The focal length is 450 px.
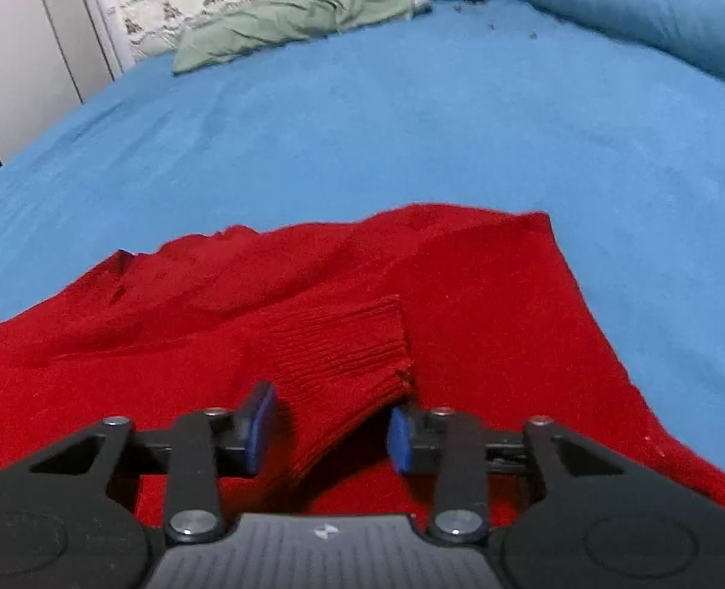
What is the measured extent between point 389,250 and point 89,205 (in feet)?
1.121

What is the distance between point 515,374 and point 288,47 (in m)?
0.919

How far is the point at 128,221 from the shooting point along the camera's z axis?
0.328 meters

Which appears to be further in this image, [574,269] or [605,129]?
[605,129]

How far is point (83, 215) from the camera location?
0.365 meters

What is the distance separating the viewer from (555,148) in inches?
11.34

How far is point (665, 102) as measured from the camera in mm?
318

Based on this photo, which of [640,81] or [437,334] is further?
[640,81]

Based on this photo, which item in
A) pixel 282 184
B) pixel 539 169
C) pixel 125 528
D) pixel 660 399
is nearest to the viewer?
pixel 125 528

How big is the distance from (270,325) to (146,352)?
0.198 ft

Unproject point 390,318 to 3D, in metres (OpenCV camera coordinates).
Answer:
(0.010, 0.009, 0.158)

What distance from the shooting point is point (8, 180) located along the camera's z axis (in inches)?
21.90

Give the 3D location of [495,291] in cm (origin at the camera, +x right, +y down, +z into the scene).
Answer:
(5.1, -0.1, 16.5)

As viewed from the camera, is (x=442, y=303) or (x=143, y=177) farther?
(x=143, y=177)

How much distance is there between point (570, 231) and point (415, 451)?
0.169 meters

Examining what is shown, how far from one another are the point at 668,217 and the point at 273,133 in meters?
0.349

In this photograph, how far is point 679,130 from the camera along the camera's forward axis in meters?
0.279

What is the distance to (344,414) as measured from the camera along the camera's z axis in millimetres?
130

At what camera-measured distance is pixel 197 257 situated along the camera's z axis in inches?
8.91

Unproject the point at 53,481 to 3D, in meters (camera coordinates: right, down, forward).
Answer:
(-0.051, 0.032, 0.057)

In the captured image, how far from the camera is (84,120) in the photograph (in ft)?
2.353

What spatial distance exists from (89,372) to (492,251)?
7.15 inches

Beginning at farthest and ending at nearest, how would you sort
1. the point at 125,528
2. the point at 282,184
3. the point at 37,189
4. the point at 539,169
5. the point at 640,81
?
1. the point at 37,189
2. the point at 640,81
3. the point at 282,184
4. the point at 539,169
5. the point at 125,528
